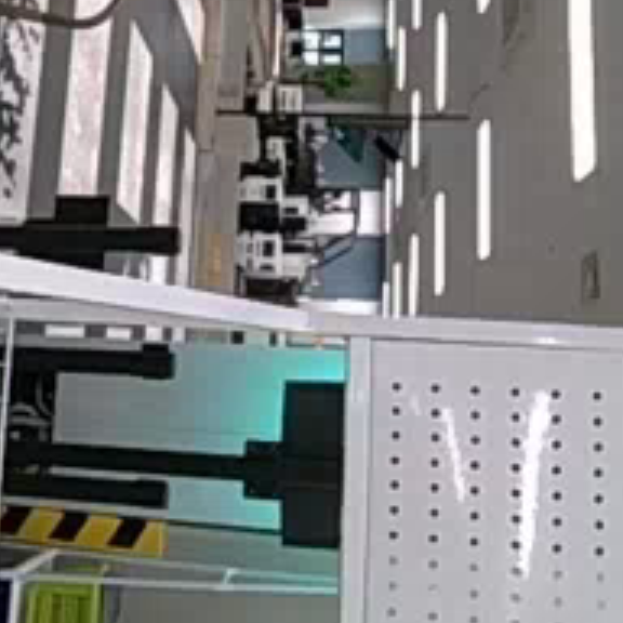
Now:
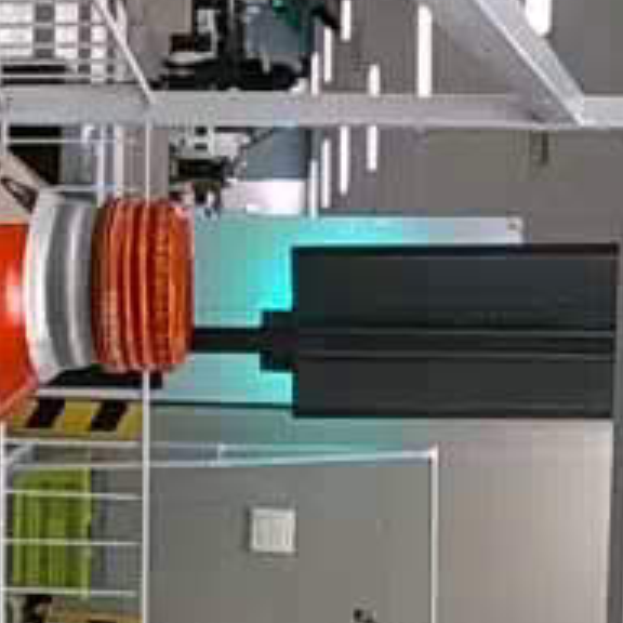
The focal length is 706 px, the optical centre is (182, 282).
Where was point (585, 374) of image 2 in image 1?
hidden
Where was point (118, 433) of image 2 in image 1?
[135, 549]
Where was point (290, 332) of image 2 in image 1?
[270, 462]
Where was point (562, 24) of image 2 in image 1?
[608, 167]
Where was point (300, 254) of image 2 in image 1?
[292, 388]
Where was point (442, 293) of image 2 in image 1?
hidden
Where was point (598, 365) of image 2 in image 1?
hidden
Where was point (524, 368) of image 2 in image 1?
hidden
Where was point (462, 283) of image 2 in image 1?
hidden
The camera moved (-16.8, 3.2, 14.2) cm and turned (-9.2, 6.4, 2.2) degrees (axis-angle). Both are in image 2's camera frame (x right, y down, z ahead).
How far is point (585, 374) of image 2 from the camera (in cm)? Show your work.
Match in image 1: hidden, so can't triangulate
Depth by eye ~ 129.4 cm
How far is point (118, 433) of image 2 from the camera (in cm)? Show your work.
Match in image 1: (135, 549)
Lens distortion: small
Without the rotation = (135, 549) rotated by (9.2, -6.4, -2.2) degrees = (67, 431)
Disparity in x = 67 - 118 = -51 px
Pixels from centre = 67 - 182 = -115 px
Depth = (focal length * move right - pixels from centre * move ahead) / disparity = (706 * (-16.8) - (-115) * 14.2) / (-51) = (-11860.8 - (-1633)) / (-51) = -10227.8 / (-51) = 200.5 cm
